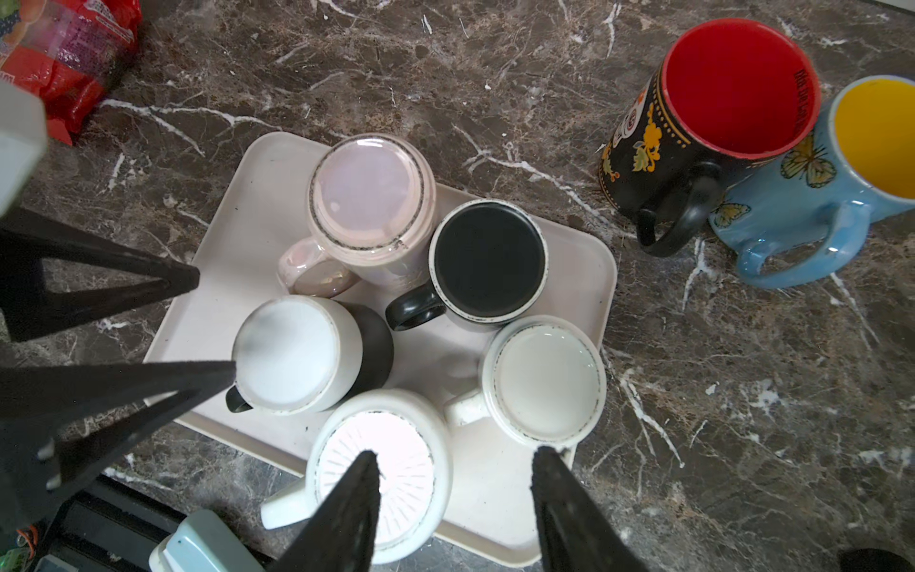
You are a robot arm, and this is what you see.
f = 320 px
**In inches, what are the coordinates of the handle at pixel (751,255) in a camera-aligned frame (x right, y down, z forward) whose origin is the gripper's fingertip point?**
(10.2, -2.9, 7.3)

